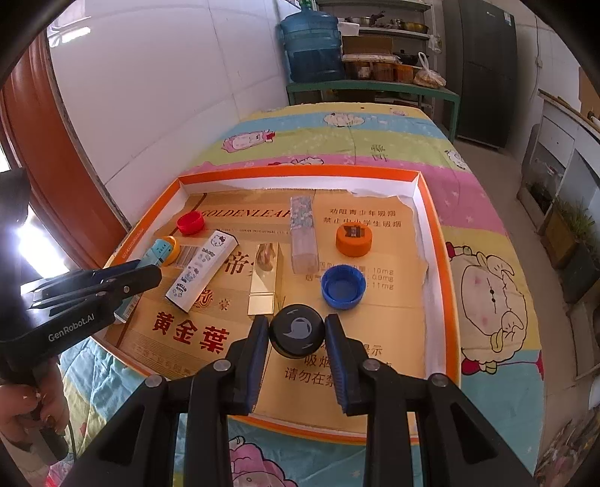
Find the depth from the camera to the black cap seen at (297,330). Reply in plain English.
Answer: About 111 millimeters from the camera.
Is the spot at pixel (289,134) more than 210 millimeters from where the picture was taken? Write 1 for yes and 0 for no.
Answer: 1
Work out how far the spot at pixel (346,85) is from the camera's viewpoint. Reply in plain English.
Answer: Somewhere near 788 millimeters.
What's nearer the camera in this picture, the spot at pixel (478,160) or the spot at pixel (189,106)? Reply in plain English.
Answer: That would be the spot at pixel (189,106).
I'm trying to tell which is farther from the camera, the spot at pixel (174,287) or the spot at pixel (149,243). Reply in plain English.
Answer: The spot at pixel (149,243) is further away.
